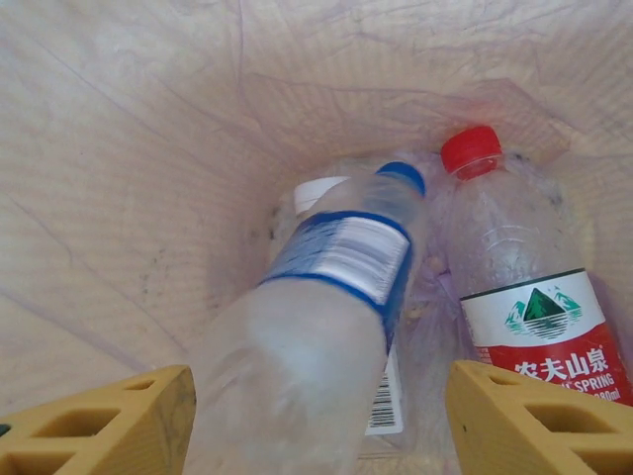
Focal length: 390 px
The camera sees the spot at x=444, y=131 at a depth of 8.4 inches.
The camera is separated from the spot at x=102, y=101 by 4.3 inches.
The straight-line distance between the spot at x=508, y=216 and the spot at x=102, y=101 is 7.4 inches.
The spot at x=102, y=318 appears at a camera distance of 5.1 inches.
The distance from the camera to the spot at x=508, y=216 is 8.0 inches.
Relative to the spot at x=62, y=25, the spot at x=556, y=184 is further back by 5.5 inches.
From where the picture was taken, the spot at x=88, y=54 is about 3.9 inches away.
